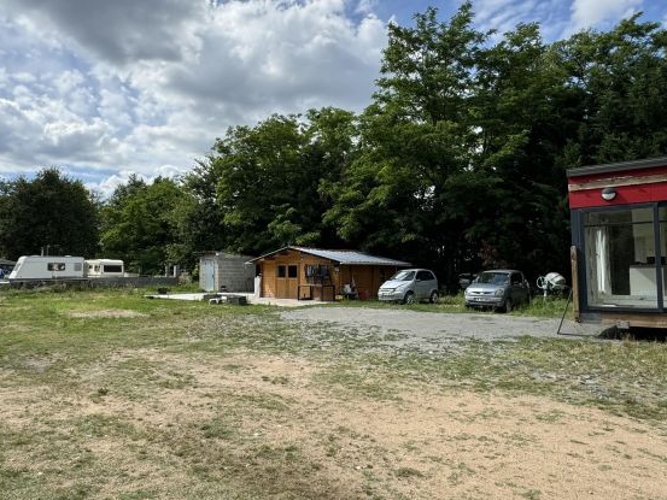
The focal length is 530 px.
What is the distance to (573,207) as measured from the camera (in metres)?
12.2

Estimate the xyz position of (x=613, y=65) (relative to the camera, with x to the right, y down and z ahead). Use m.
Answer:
(13.10, -8.67, 25.46)

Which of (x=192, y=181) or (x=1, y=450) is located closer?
(x=1, y=450)

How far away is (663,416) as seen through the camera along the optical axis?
18.6 ft

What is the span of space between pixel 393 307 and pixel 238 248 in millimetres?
18112

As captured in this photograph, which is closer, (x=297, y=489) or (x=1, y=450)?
(x=297, y=489)

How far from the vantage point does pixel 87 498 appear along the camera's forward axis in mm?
3445

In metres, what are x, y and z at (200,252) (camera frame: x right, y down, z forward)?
(-9.51, 0.17, 37.93)

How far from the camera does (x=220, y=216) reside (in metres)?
38.4

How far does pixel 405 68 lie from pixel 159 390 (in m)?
26.0

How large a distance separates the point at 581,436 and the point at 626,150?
20.9 metres

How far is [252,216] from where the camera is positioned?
116ft

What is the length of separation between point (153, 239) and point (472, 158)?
31794 millimetres

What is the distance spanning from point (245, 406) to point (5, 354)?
19.5ft

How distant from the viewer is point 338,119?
36.5 m

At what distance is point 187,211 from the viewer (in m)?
39.2

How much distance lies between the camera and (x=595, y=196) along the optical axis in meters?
11.9

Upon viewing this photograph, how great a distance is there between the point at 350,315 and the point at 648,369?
10.2 meters

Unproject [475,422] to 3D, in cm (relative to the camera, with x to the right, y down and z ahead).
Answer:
(140, 170, 532)

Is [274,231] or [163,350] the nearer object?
[163,350]

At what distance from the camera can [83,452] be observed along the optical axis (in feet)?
14.2

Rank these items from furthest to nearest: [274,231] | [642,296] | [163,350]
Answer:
[274,231]
[642,296]
[163,350]

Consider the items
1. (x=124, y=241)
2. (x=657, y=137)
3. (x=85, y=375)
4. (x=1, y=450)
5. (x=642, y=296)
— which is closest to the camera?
(x=1, y=450)
